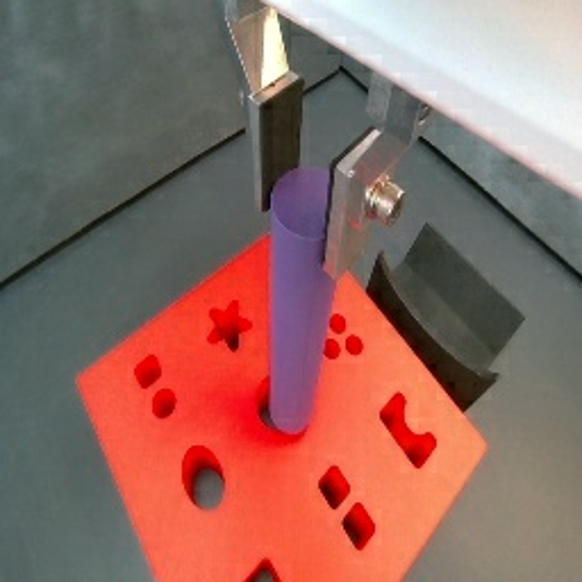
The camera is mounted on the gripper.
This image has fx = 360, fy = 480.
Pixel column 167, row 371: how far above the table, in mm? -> around 49 mm
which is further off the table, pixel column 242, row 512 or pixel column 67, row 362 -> pixel column 242, row 512
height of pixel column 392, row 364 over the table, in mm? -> around 48 mm
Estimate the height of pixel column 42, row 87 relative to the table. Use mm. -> around 91 mm
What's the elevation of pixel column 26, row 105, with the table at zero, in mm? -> around 85 mm
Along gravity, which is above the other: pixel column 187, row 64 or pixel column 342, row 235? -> pixel column 342, row 235
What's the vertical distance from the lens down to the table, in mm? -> around 308 mm
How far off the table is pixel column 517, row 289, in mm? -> around 0 mm
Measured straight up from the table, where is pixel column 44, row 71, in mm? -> around 98 mm
